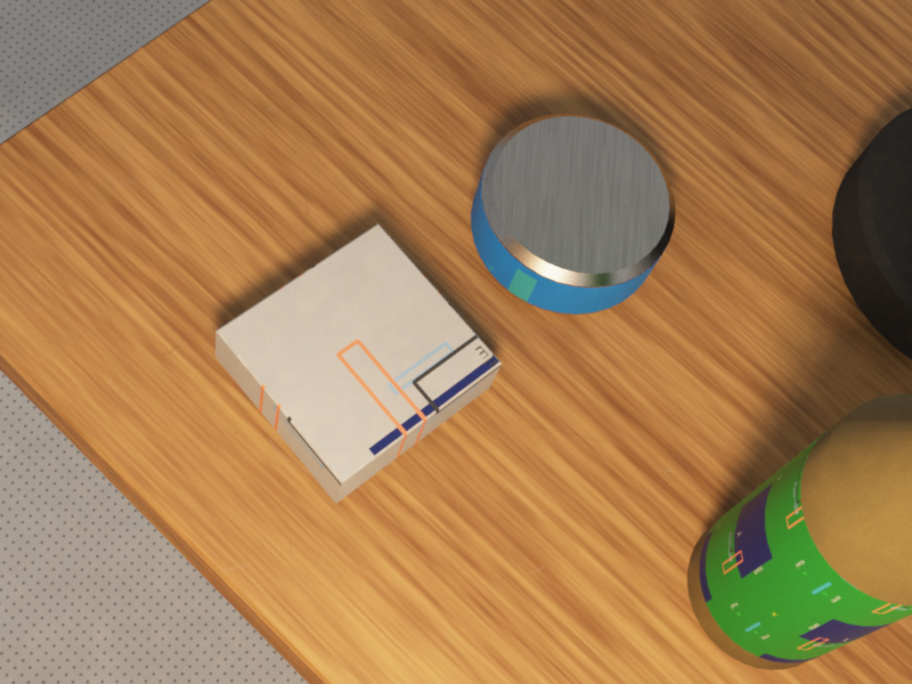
The camera depth at the box located at (355,361) is 51 centimeters.
The depth of pixel (522,185) is 55 centimeters.
The can located at (572,214) appears at a camera distance of 54 centimeters.
The direct distance between the box located at (355,361) and the can located at (572,214) works out to 11 centimeters.
Seen from the camera, pixel (826,649) lies at a depth of 48 centimeters.
